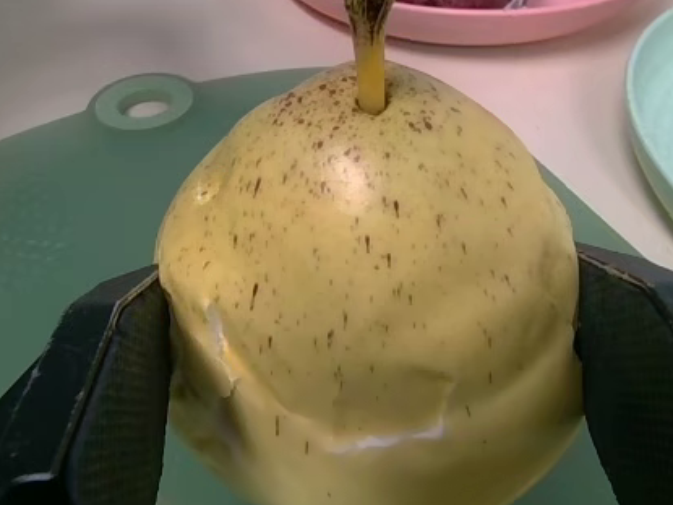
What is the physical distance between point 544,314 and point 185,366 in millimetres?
48

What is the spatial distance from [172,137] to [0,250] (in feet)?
0.210

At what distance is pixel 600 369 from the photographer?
8.7cm

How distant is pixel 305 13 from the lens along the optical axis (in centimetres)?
26.9

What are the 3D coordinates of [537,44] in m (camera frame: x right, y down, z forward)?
(0.079, -0.082, 0.256)

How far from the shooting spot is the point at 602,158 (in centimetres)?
20.8

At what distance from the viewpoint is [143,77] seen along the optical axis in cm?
23.0

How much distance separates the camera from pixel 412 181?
0.253 ft

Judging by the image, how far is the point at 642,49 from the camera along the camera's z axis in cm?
22.1

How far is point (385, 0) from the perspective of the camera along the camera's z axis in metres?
0.074

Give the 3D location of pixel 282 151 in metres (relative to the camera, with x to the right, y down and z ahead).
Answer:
(-0.007, -0.013, 0.082)

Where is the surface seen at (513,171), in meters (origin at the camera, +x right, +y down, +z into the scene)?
(0.023, -0.010, 0.084)

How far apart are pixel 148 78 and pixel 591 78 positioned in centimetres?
16.2

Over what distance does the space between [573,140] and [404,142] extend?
15.4 centimetres

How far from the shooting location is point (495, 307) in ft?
0.255

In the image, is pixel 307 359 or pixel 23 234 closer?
pixel 307 359

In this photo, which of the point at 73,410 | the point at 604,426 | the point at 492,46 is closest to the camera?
the point at 73,410

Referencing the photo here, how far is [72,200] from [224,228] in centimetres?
11.9

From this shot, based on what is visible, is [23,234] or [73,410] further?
[23,234]

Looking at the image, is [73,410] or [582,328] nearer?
[73,410]

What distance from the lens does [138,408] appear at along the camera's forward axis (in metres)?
0.077

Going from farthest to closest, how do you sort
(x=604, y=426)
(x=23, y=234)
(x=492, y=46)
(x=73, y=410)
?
(x=492, y=46)
(x=23, y=234)
(x=604, y=426)
(x=73, y=410)
